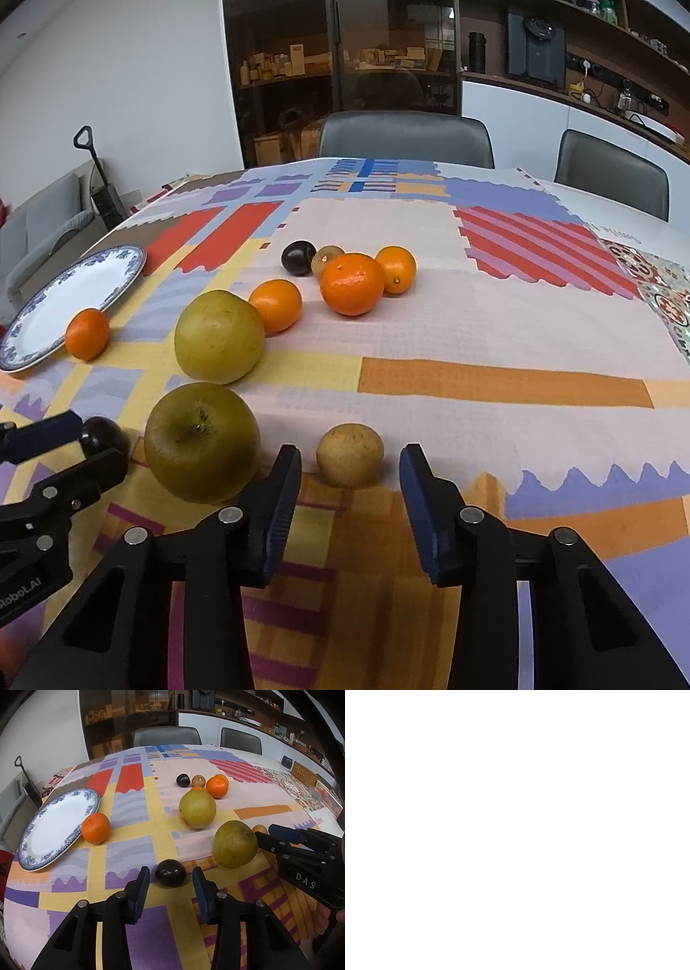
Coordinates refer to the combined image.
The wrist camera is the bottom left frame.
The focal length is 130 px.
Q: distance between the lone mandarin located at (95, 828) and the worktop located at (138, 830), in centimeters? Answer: 5.7
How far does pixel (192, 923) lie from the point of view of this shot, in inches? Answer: 4.0
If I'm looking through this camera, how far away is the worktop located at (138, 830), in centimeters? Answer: 17.3
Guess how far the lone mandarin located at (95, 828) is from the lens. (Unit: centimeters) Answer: 13.9
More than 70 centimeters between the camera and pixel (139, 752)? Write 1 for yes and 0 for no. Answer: 0
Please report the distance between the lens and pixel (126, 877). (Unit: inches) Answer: 5.1
